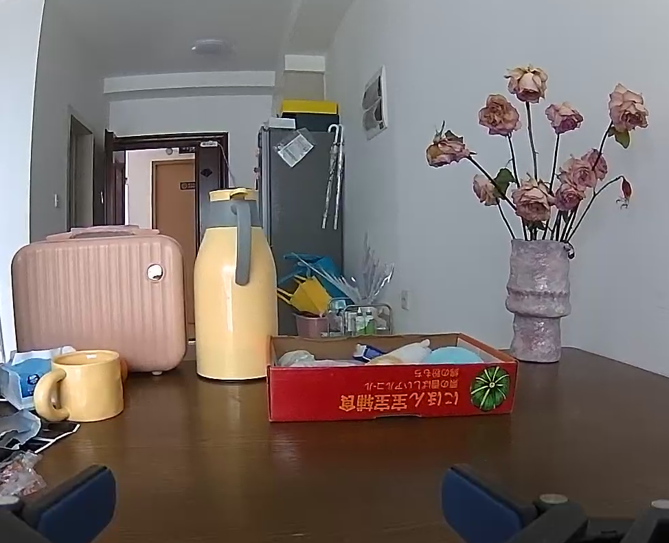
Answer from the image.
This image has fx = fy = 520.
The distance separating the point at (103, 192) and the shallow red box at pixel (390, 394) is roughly 439.5 centimeters.
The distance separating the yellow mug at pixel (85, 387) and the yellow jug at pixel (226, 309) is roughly 27.4 centimeters.
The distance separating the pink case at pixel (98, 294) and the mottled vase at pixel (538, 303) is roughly 80.3 centimeters.
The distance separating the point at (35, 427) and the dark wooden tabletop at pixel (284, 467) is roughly 29.6 centimeters.
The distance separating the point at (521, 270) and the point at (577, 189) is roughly 20.5 centimeters.
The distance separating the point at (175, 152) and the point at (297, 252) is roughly 251.3 centimeters.
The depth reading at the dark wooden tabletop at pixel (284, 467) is 47.6 centimeters.
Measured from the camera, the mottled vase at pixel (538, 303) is 94.9 centimeters away.
